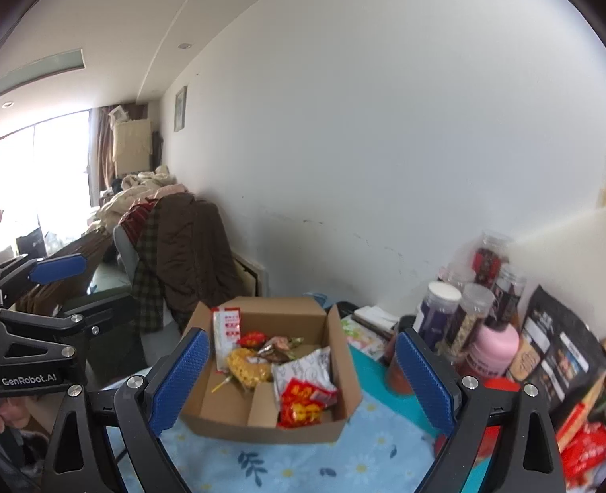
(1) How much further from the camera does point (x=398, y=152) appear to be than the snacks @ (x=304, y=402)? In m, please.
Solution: 0.203m
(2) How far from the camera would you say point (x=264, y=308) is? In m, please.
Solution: 0.508m
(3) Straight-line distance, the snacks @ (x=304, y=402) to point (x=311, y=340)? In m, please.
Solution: 0.187m
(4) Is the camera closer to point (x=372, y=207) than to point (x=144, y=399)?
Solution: no
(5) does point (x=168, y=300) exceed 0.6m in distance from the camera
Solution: yes
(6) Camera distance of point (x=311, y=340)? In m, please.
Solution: 0.496m
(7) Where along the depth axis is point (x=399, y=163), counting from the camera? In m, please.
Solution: 0.520m
